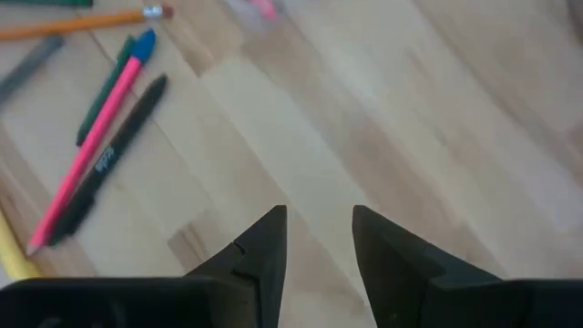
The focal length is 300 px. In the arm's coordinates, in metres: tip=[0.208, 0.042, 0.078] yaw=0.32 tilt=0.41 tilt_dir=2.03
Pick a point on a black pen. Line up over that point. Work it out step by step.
Black pen: pixel (77, 209)
Going straight down, the gripper lands at: (316, 198)
Offset right in the picture ≈ -0.167 m
Offset up in the picture ≈ -0.009 m
Picture right, in the arm's axes = (cos(yaw), sin(yaw)) = (cos(0.32), sin(0.32)) = (0.949, 0.315)
Picture up, in the arm's axes = (-sin(yaw), cos(yaw)) = (-0.315, 0.949)
Move = offset right · picture right + offset up · picture up = -0.167 · (0.949, 0.315) + (-0.009) · (-0.315, 0.949) = (-0.156, -0.061) m
New position = tip + move = (0.208, 0.042) + (-0.156, -0.061) = (0.052, -0.019) m
Length of the move = √((-0.156)² + (-0.061)²) = 0.168 m
Lined up before the move (within 0.02 m)? 0.168 ≥ 0.02, so no
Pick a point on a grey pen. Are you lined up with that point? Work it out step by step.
Grey pen: pixel (53, 41)
Going straight down, the gripper lands at: (316, 198)
Offset right in the picture ≈ -0.196 m
Offset up in the picture ≈ 0.115 m
Picture right, in the arm's axes = (cos(yaw), sin(yaw)) = (cos(0.32), sin(0.32)) = (0.949, 0.315)
Picture up, in the arm's axes = (-sin(yaw), cos(yaw)) = (-0.315, 0.949)
Move = offset right · picture right + offset up · picture up = -0.196 · (0.949, 0.315) + 0.115 · (-0.315, 0.949) = (-0.222, 0.047) m
New position = tip + move = (0.208, 0.042) + (-0.222, 0.047) = (-0.014, 0.089) m
Length of the move = √((-0.222)² + 0.047²) = 0.227 m
Lined up (within 0.02 m)? 0.227 ≥ 0.02, so no
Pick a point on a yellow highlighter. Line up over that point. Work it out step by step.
Yellow highlighter: pixel (21, 269)
Going straight down, the gripper lands at: (316, 198)
Offset right in the picture ≈ -0.204 m
Offset up in the picture ≈ -0.050 m
Picture right, in the arm's axes = (cos(yaw), sin(yaw)) = (cos(0.32), sin(0.32)) = (0.949, 0.315)
Picture up, in the arm's axes = (-sin(yaw), cos(yaw)) = (-0.315, 0.949)
Move = offset right · picture right + offset up · picture up = -0.204 · (0.949, 0.315) + (-0.050) · (-0.315, 0.949) = (-0.178, -0.112) m
New position = tip + move = (0.208, 0.042) + (-0.178, -0.112) = (0.030, -0.070) m
Length of the move = √((-0.178)² + (-0.112)²) = 0.210 m
Lined up before the move (within 0.02 m)? 0.210 ≥ 0.02, so no
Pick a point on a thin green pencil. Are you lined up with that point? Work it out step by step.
Thin green pencil: pixel (128, 46)
Going straight down, the gripper lands at: (316, 198)
Offset right in the picture ≈ -0.136 m
Offset up in the picture ≈ 0.109 m
Picture right, in the arm's axes = (cos(yaw), sin(yaw)) = (cos(0.32), sin(0.32)) = (0.949, 0.315)
Picture up, in the arm's axes = (-sin(yaw), cos(yaw)) = (-0.315, 0.949)
Move = offset right · picture right + offset up · picture up = -0.136 · (0.949, 0.315) + 0.109 · (-0.315, 0.949) = (-0.163, 0.061) m
New position = tip + move = (0.208, 0.042) + (-0.163, 0.061) = (0.045, 0.103) m
Length of the move = √((-0.163)² + 0.061²) = 0.174 m
Lined up (within 0.02 m)? 0.174 ≥ 0.02, so no
